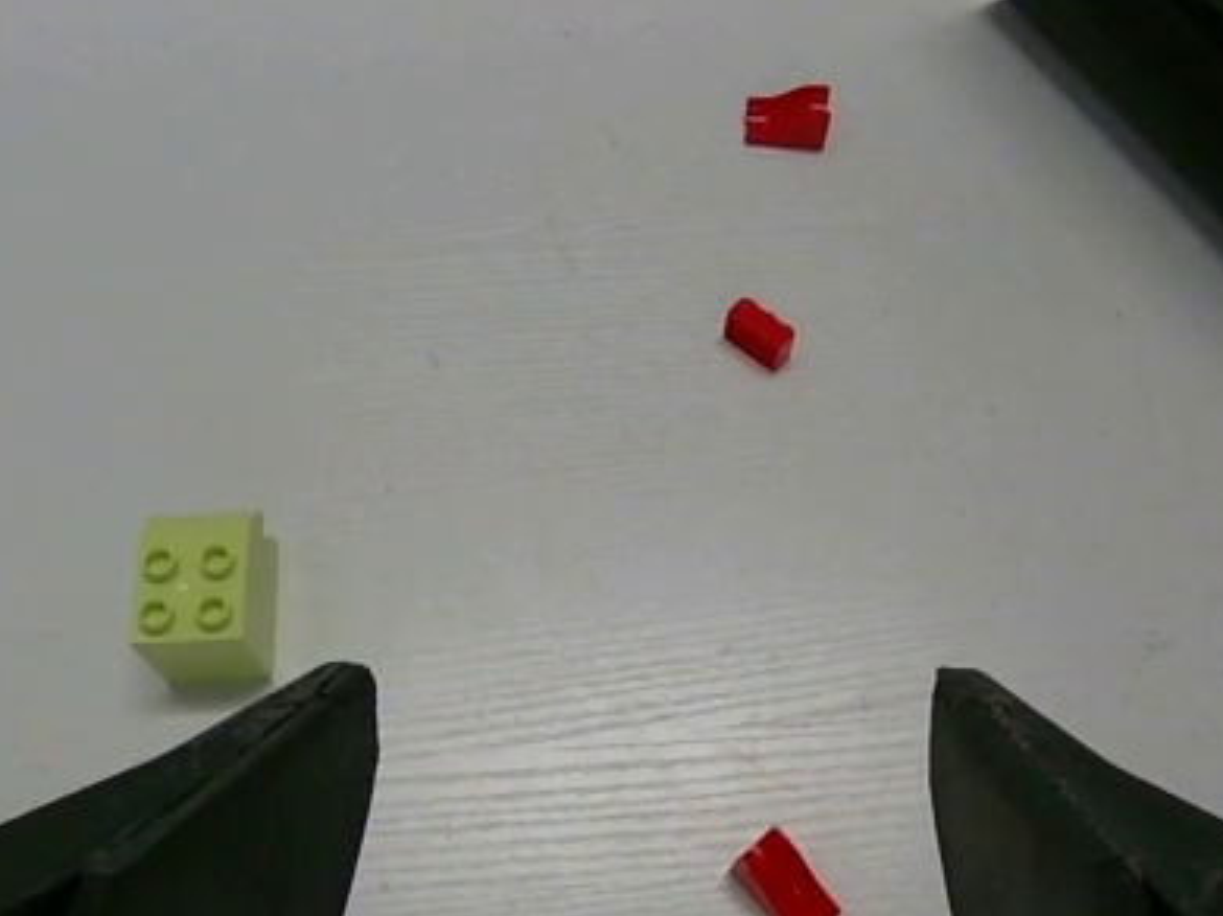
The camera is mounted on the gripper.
Suppose the small red lego at 766,870 stays put and the green lego at 202,622 is blown toward it. Would the green lego at 202,622 drift to the right in the photo?
=> yes
Which direction, right or left from the camera's perspective, does the green lego at 202,622 travel if someone pushes it directly away from the small red lego at 766,870?
=> left
Sweeping your gaze down the frame from its upper edge, which would you notice first, the small red lego at 766,870 or the green lego at 202,622?
=> the green lego
